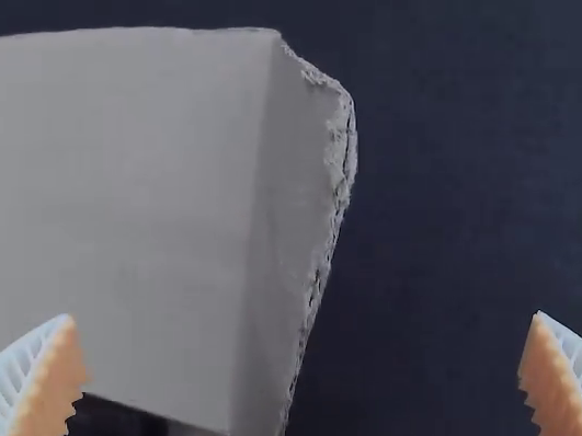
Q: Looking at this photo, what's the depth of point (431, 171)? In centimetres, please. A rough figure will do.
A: 32 cm.
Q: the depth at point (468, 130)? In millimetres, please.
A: 329 mm.
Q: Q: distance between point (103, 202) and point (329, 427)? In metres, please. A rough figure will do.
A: 0.15 m.
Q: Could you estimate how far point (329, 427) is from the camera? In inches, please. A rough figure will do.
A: 11 in.
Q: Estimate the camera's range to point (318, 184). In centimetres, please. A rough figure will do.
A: 11 cm.
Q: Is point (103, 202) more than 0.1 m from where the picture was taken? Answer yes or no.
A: Yes.
